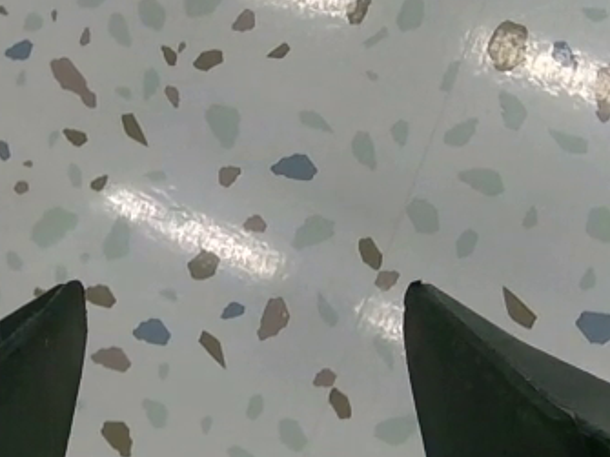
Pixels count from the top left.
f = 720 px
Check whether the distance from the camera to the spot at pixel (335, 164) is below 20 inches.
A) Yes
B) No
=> A)
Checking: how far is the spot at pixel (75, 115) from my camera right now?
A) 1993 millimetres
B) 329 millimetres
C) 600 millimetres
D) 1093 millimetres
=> B)
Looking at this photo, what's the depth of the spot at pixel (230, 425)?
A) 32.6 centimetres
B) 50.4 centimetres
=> A)
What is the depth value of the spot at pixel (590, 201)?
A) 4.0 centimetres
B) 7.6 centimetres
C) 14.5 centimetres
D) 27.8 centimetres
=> D)
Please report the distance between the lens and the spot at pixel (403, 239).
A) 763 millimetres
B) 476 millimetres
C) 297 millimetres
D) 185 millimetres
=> C)
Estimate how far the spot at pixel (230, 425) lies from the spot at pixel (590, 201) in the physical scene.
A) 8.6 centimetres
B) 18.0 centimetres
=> B)
